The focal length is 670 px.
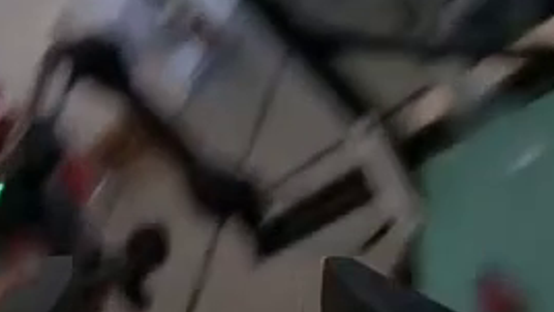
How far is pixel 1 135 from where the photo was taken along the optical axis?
16.663 feet

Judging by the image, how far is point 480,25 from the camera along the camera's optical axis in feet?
5.287

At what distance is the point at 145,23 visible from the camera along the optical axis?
213.16 inches

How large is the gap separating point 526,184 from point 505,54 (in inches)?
6.24

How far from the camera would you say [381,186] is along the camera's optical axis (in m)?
0.852

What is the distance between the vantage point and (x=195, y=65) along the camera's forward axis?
5554 millimetres

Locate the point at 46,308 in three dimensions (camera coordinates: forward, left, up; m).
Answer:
(0.080, 0.029, -0.019)

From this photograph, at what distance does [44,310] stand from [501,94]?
72.6 centimetres

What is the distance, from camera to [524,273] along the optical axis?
2.134 ft

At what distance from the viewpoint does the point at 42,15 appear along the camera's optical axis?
517.0 centimetres

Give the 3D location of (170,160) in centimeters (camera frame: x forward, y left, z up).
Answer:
(90.0, 14.6, -0.6)

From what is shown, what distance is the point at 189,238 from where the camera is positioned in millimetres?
3720

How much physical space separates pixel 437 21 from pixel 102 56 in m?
1.064

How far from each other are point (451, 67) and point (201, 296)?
97.41 inches

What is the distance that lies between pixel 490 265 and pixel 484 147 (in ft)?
0.614

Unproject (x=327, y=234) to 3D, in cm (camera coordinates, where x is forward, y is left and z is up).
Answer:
(96.0, -6.4, -10.9)

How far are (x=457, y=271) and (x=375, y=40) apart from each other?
0.925 feet

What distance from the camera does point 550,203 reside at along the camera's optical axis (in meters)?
0.693
